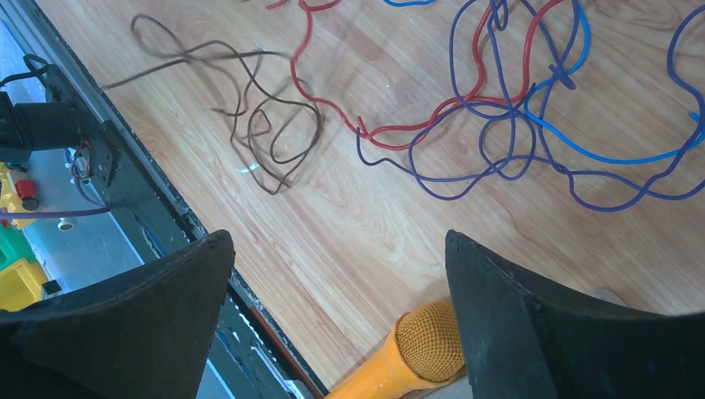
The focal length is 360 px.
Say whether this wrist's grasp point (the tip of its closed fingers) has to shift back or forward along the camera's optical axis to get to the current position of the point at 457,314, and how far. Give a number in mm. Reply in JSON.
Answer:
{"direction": "back", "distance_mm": 23}

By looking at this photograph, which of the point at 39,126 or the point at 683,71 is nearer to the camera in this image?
the point at 683,71

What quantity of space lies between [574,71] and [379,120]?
115mm

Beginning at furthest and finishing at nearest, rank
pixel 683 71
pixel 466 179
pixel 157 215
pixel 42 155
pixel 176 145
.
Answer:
pixel 42 155
pixel 157 215
pixel 176 145
pixel 466 179
pixel 683 71

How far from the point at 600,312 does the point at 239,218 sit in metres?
0.334

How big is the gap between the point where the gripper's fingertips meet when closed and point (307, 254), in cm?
17.3

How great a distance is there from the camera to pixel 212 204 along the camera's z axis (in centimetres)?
38.1

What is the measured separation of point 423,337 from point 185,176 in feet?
1.020

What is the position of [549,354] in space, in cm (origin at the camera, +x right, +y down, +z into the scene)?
(3.9, 3.0, 6.8)

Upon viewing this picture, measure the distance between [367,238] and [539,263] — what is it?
0.118 m

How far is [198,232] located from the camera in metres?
0.419

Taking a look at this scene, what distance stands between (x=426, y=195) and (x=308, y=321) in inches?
7.04

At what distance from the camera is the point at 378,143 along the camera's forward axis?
249mm

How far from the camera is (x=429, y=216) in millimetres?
240

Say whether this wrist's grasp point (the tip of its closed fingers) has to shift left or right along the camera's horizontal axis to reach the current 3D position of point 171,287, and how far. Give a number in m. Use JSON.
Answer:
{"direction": "left", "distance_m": 0.044}

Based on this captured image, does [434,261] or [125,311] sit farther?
[434,261]

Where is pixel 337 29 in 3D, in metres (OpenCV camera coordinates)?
(-0.008, -0.116, 0.246)

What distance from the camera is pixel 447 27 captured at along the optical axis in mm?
205

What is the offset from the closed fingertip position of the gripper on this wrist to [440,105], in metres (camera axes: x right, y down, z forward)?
(0.062, -0.074, 0.069)

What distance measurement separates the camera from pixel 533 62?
18.6cm

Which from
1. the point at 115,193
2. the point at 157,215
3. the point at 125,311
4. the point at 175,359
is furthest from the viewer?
the point at 115,193

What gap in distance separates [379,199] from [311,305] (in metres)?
0.133

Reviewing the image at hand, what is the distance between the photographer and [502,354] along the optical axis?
0.294 feet

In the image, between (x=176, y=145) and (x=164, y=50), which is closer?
(x=164, y=50)

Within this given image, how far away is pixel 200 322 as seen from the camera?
0.386 ft

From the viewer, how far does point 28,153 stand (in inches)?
17.68

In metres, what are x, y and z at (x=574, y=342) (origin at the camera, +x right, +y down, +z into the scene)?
(0.038, 0.025, 0.060)
